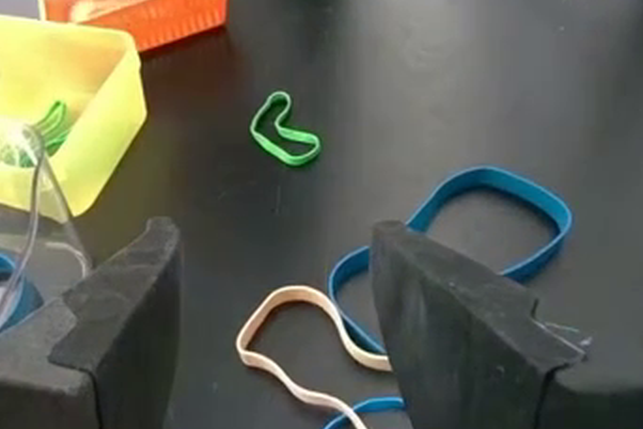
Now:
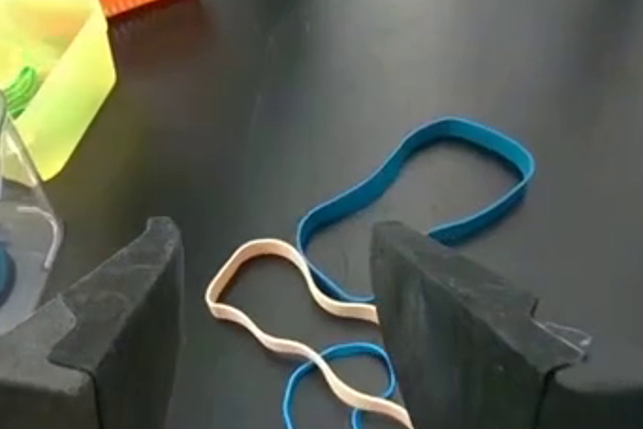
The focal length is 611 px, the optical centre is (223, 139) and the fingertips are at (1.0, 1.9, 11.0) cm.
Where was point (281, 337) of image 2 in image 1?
[312, 390]
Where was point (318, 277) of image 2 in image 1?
[351, 327]
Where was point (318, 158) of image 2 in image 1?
[351, 204]
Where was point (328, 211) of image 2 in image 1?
[360, 259]
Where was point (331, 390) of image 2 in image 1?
out of view
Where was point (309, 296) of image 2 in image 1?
[341, 346]
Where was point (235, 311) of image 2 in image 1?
[266, 360]
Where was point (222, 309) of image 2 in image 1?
[253, 357]
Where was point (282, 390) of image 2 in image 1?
out of view
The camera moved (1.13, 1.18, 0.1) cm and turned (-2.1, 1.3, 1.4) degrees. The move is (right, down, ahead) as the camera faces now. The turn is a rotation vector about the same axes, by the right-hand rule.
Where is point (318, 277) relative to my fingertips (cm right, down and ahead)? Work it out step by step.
Match in image 1: (351, 327)
Lens distortion: small
With the camera's turn undone = (351, 327) rotated by (2.1, -1.3, -1.4) degrees = (340, 299)
Disparity in x = 340 - 318 = 22 px
Pixels from centre = 340 - 223 = 117 px
Depth = (focal length · move right - pixels from centre · move ahead) / disparity = (611 · 1.13 - 117 · 0.1) / 22 = (690.43 - 11.7) / 22 = 678.73 / 22 = 30.9 cm
Right of the camera = (x - centre x) · depth / focal length = (318 - 223) · 30.9 / 611 = 4.8 cm
Down from the camera = (y - centre y) · depth / focal length = (277 - 139) · 30.9 / 611 = 7.0 cm
From the fingertips = (right, down, depth) - fingertips = (4.8, 7.0, 30.9) - (1.0, 1.9, 11.0) = (3.8, 5.1, 19.9) cm
Would closing now pinch that exact spot? no
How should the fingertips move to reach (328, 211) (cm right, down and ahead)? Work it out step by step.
Match in image 1: (360, 259)
Lens distortion: small
With the camera's turn undone = (360, 259) rotated by (2.1, -1.3, -1.4) degrees = (347, 232)
Disparity in y = 232 - 211 = 21 px
Pixels from centre = 232 - 139 = 93 px
Depth = (focal length · move down - pixels from centre · move ahead) / disparity = (611 · 1.18 - 93 · 0.1) / 21 = (720.98 - 9.3) / 21 = 711.68 / 21 = 33.9 cm
Right of the camera = (x - centre x) · depth / focal length = (328 - 223) · 33.9 / 611 = 5.8 cm
Down from the camera = (y - centre y) · depth / focal length = (211 - 139) · 33.9 / 611 = 4.0 cm
From the fingertips = (right, down, depth) - fingertips = (5.8, 4.0, 33.9) - (1.0, 1.9, 11.0) = (4.8, 2.1, 22.9) cm
Would closing now pinch that exact spot? no
